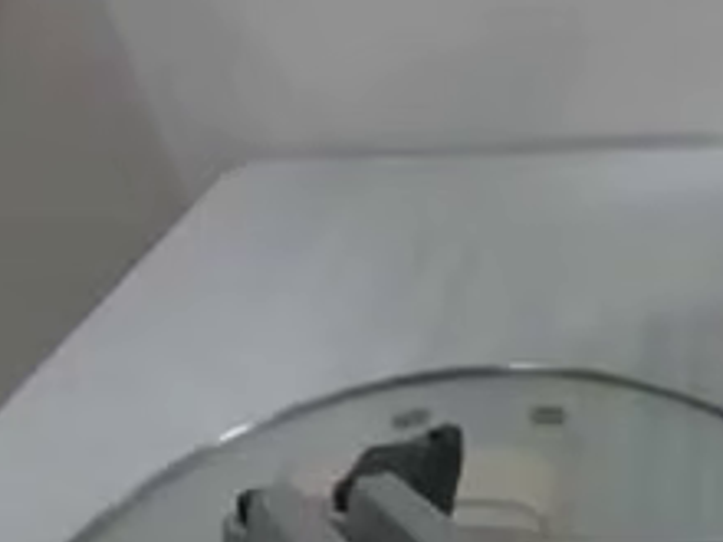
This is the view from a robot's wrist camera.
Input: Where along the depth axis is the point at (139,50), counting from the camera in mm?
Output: ~722 mm
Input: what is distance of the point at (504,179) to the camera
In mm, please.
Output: ~645 mm
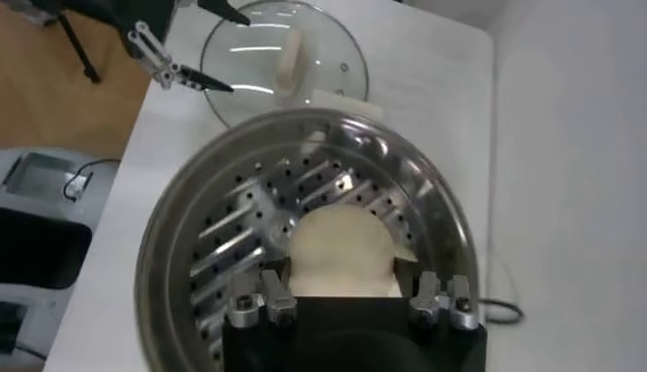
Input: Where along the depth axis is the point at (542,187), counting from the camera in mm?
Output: ~481 mm
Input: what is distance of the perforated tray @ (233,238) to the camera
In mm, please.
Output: ~340 mm
